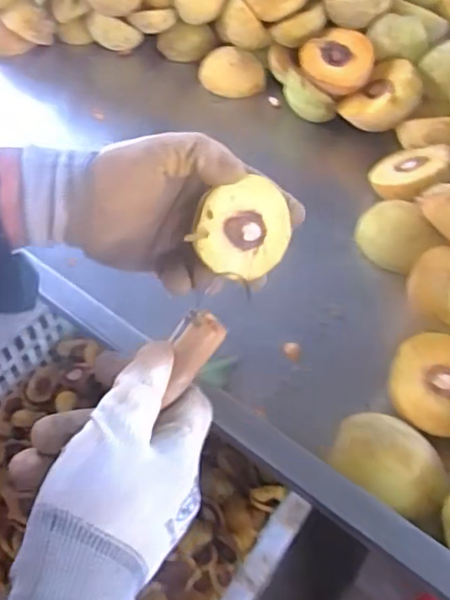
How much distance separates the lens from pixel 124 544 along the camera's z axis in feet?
0.926

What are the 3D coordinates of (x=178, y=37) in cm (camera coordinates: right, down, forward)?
(-5.5, -31.2, 68.7)

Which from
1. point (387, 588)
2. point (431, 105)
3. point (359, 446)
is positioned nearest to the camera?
point (359, 446)

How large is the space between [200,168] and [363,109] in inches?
11.84

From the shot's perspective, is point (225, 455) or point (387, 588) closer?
point (387, 588)

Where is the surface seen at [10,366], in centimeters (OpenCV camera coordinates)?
(-23.9, 7.3, 67.4)

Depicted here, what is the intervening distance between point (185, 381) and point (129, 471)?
0.185 ft

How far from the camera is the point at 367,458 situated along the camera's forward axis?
1.344ft

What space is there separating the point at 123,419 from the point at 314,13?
509 millimetres

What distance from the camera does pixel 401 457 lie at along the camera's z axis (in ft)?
1.347

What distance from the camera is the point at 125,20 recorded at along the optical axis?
25.92 inches

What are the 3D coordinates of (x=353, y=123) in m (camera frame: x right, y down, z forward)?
(0.129, -0.179, 0.610)

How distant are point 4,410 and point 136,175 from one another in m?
0.434

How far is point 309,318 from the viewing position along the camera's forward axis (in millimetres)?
503

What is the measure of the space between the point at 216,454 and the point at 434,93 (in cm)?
43.3

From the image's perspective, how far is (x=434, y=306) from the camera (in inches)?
18.85

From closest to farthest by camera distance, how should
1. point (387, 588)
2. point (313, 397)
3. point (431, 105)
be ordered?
1. point (313, 397)
2. point (387, 588)
3. point (431, 105)

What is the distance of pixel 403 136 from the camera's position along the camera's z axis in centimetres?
59.3

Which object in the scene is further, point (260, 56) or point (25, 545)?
point (260, 56)

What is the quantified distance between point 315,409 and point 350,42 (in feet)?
1.220

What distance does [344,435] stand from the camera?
42.4 cm

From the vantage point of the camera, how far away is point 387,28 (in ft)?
1.997

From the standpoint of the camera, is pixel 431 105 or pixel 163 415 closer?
pixel 163 415
